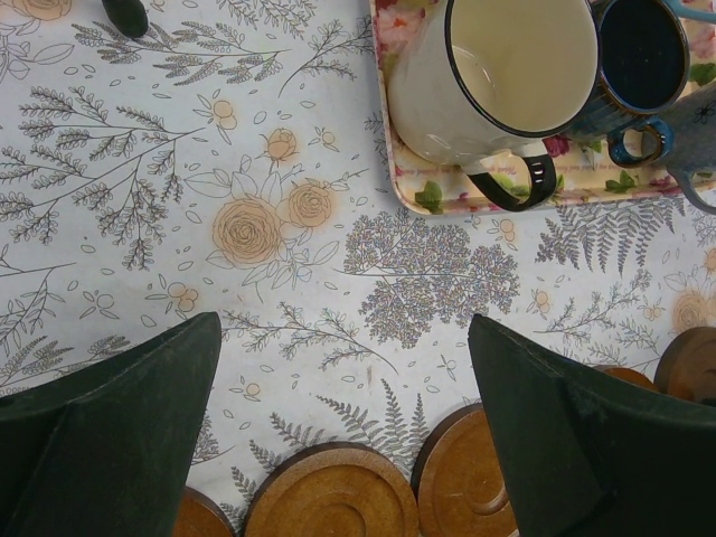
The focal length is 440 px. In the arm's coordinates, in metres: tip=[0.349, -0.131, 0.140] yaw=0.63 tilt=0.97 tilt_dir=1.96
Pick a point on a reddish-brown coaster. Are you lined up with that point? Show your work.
Reddish-brown coaster: at (337, 489)
Going straight down, the gripper lands at: (282, 312)
Gap right in the picture ≈ 0.032 m
Gap up in the picture ≈ -0.107 m
Picture right, in the arm's axes = (cos(yaw), sin(yaw)) = (cos(0.63), sin(0.63)) = (0.808, 0.589)
Picture up, in the arm's axes = (-sin(yaw), cos(yaw)) = (-0.589, 0.808)
Move = gap right · picture right + gap up · picture up = 0.032 · (0.808, 0.589) + (-0.107) · (-0.589, 0.808) = (0.089, -0.068) m
Target = tip + move = (0.349, -0.131) + (0.089, -0.068) = (0.438, -0.199) m
Length of the move = √(0.089² + (-0.068)²) = 0.112 m
Lined up (within 0.02 m)? 0.112 ≥ 0.02, so no
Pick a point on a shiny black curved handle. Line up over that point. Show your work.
Shiny black curved handle: at (543, 176)
Going straight down, the gripper lands at: (282, 312)
Gap right in the picture ≈ 0.116 m
Gap up in the picture ≈ 0.071 m
Picture right, in the arm's axes = (cos(yaw), sin(yaw)) = (cos(0.63), sin(0.63)) = (0.808, 0.589)
Picture up, in the arm's axes = (-sin(yaw), cos(yaw)) = (-0.589, 0.808)
Move = gap right · picture right + gap up · picture up = 0.116 · (0.808, 0.589) + 0.071 · (-0.589, 0.808) = (0.052, 0.126) m
Target = tip + move = (0.349, -0.131) + (0.052, 0.126) = (0.401, -0.005) m
Length of the move = √(0.052² + 0.126²) = 0.136 m
Lined up to begin with (within 0.02 m)? 0.136 ≥ 0.02, so no
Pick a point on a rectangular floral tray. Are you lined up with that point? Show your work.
Rectangular floral tray: at (590, 179)
Going straight down, the gripper lands at: (282, 312)
Gap right in the picture ≈ 0.228 m
Gap up in the picture ≈ 0.097 m
Picture right, in the arm's axes = (cos(yaw), sin(yaw)) = (cos(0.63), sin(0.63)) = (0.808, 0.589)
Picture up, in the arm's axes = (-sin(yaw), cos(yaw)) = (-0.589, 0.808)
Move = gap right · picture right + gap up · picture up = 0.228 · (0.808, 0.589) + 0.097 · (-0.589, 0.808) = (0.127, 0.213) m
Target = tip + move = (0.349, -0.131) + (0.127, 0.213) = (0.476, 0.082) m
Length of the move = √(0.127² + 0.213²) = 0.248 m
Lined up (within 0.02 m)? 0.248 ≥ 0.02, so no
